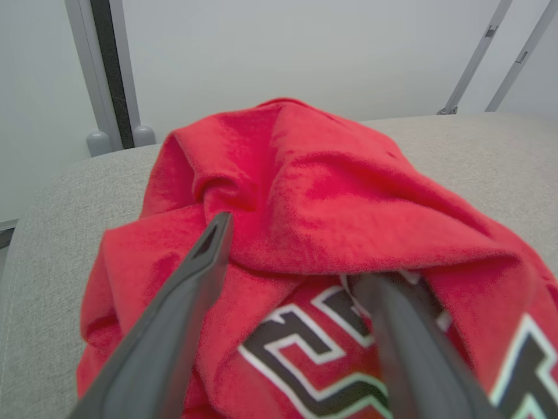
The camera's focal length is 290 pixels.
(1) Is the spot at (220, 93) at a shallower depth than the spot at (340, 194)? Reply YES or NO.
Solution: NO
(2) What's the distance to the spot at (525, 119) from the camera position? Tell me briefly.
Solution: The spot at (525, 119) sits about 60.8 cm away.
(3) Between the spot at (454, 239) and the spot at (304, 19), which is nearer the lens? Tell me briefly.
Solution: It's the spot at (454, 239).
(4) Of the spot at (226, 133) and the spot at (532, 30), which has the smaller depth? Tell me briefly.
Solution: The nearer one is the spot at (226, 133).
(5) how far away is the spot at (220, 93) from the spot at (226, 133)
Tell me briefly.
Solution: approx 53.7 cm
